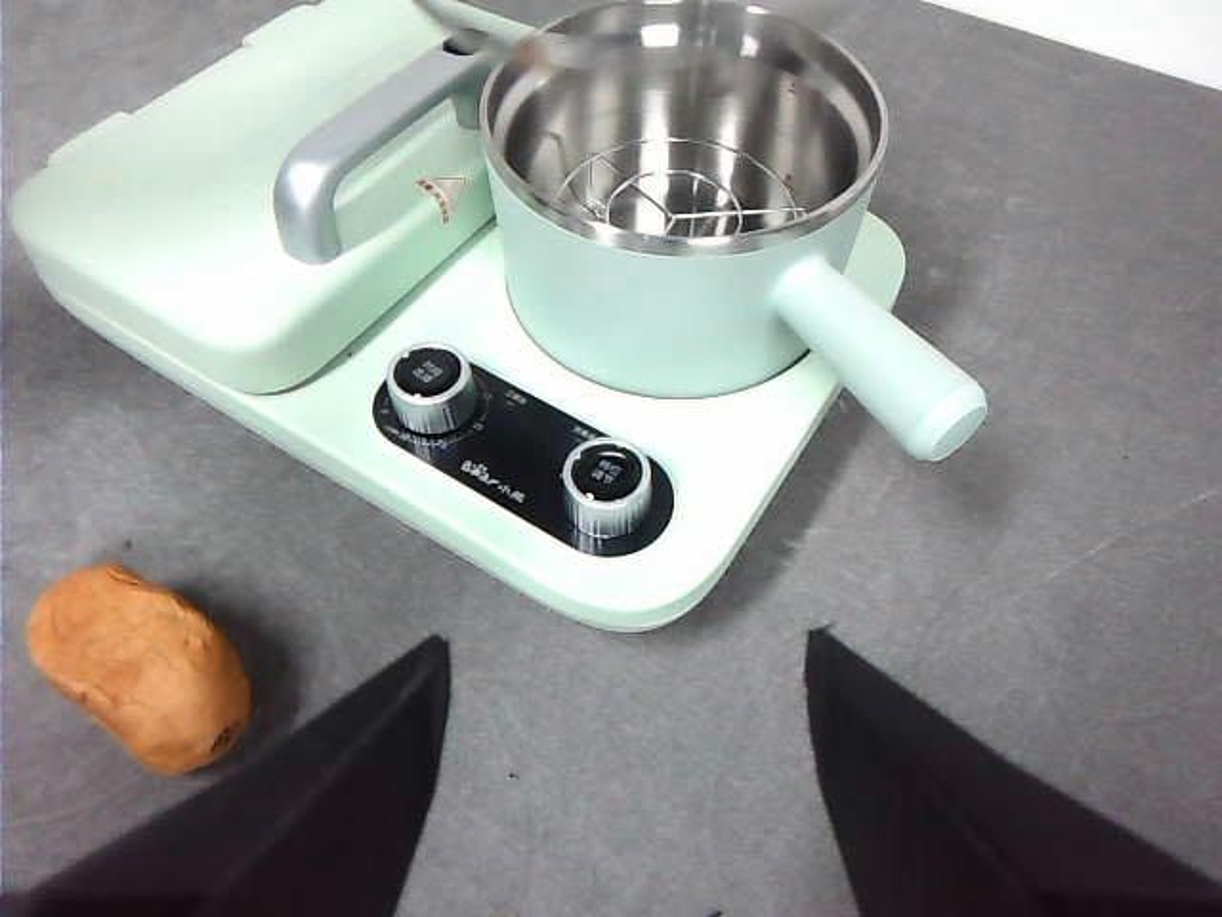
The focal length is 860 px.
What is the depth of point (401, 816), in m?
0.102
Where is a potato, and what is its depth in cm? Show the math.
Position in the image: (125, 648)
Edge pixels: (54, 584), (234, 744)
Apparent span = sqrt((234 - 54)^2 + (744 - 584)^2) = 241 px
Actual span ≈ 9.0 cm
Distance = focal length * actual span / apparent span = 860 * 9.0 / 241 = 32.1 cm
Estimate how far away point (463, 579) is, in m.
0.373
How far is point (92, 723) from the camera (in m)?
0.335
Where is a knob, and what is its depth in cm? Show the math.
Position in the image: (608, 478)
Edge pixels: (606, 438), (606, 535)
Apparent span = 535 - 438 = 97 px
Actual span ≈ 3.7 cm
Distance = focal length * actual span / apparent span = 860 * 3.7 / 97 = 32.8 cm
